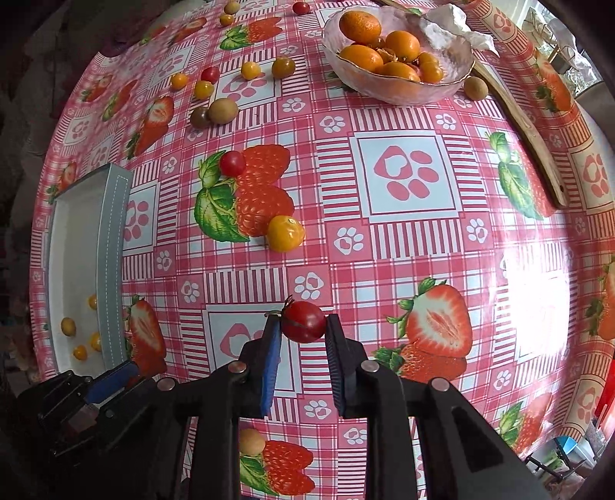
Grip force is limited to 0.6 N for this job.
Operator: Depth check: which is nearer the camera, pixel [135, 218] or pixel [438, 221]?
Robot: Pixel [438, 221].
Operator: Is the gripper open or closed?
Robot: The gripper is partly open, with its fingertips on either side of a red tomato.
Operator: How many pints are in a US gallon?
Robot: 8 pints
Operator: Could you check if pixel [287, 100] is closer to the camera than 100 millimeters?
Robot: No.
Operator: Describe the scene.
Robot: A table is covered with a red and white checked cloth printed with strawberries and paw prints. Small red, yellow and brownish round items are scattered on it, with a glass bowl of orange fruit at the top and a pale box holding a few small yellow items on the left. A dark two-fingered gripper reaches in from the bottom.
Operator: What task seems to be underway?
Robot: Picking up and sorting small tomatoes
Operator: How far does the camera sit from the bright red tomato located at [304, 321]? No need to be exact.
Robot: 114 millimeters.
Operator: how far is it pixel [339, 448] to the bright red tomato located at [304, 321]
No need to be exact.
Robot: 130 millimeters.
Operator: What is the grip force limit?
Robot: 0.6 N
